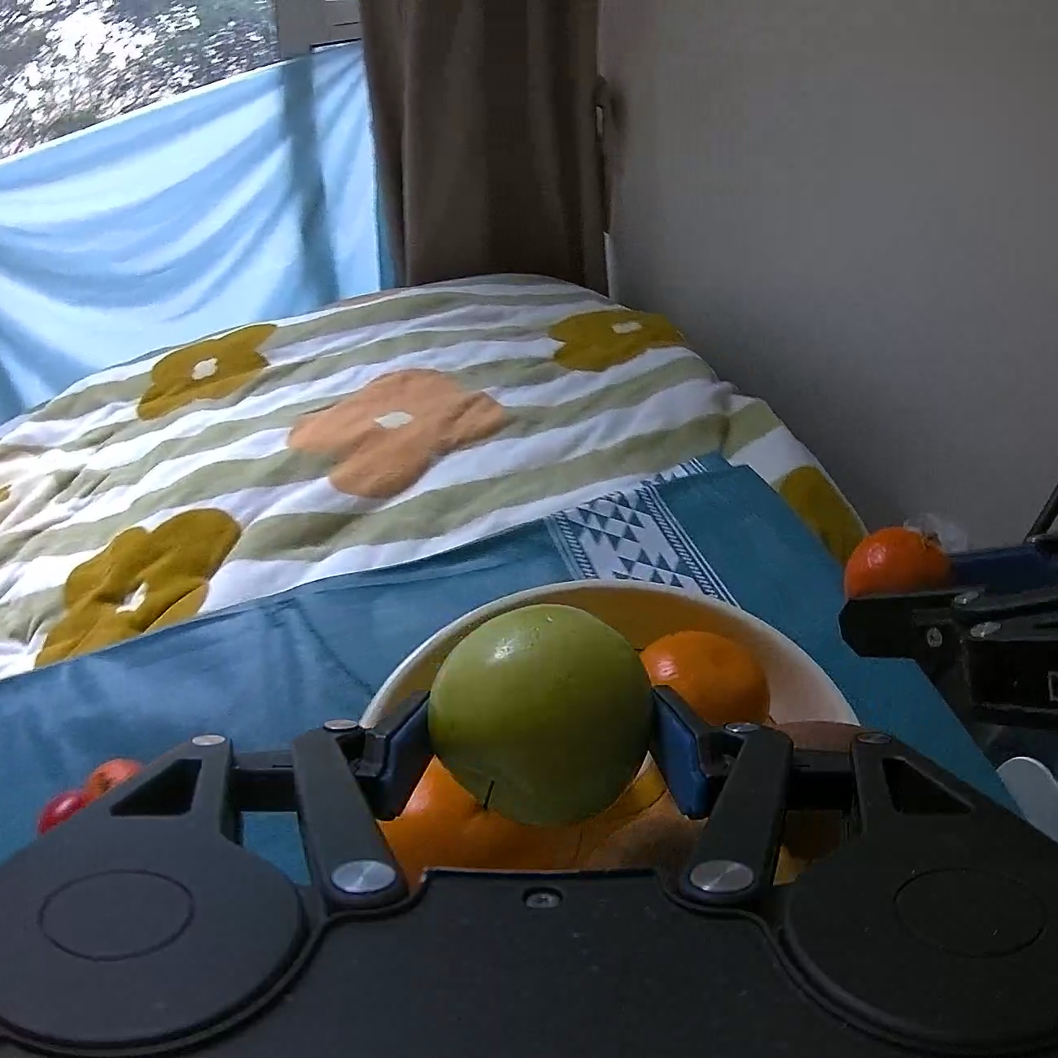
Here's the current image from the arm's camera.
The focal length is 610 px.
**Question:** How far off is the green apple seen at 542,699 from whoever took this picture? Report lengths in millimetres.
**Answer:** I'd say 122 millimetres.

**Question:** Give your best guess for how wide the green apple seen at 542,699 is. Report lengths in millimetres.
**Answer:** About 49 millimetres across.

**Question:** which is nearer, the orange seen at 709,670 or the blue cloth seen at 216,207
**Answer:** That would be the orange.

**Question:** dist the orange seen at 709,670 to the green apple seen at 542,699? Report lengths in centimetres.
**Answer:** Approximately 11.8 centimetres.

